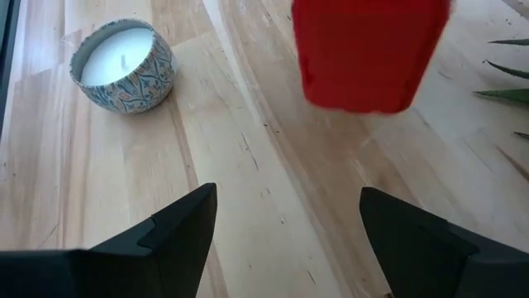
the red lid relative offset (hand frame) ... 1.3 inches right / 2.2 inches up / 0.5 inches forward.
